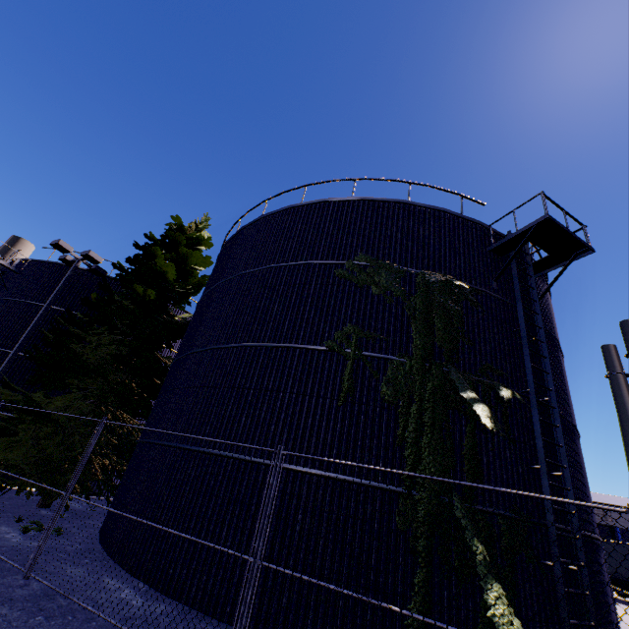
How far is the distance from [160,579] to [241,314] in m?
7.06

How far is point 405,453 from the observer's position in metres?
7.38

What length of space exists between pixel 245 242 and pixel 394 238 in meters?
6.25

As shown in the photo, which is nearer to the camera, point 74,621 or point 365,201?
point 74,621

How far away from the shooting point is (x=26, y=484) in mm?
11336

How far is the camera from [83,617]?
5.34 metres

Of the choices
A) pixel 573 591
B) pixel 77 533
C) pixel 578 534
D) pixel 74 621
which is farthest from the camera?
pixel 77 533

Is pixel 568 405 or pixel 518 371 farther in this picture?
pixel 568 405

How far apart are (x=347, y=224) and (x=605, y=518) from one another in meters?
60.2

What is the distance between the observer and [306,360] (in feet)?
28.8

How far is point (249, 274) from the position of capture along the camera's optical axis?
460 inches

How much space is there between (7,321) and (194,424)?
1759 cm

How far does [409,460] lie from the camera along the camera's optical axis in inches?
287

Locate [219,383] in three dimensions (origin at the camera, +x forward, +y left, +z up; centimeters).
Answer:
(945, 285, -208)

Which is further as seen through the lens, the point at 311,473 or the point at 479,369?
the point at 479,369

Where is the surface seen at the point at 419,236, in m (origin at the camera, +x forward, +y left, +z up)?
(10.71, -3.56, 2.66)

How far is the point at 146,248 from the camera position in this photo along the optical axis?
16625mm

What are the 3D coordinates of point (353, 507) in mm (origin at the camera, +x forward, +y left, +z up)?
(6867, -848, -4217)

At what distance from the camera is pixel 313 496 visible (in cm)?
702

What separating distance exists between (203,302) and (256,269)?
11.0ft

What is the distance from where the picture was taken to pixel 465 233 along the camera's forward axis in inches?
440

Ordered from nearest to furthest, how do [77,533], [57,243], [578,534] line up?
[578,534] → [77,533] → [57,243]

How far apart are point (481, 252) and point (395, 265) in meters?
3.41
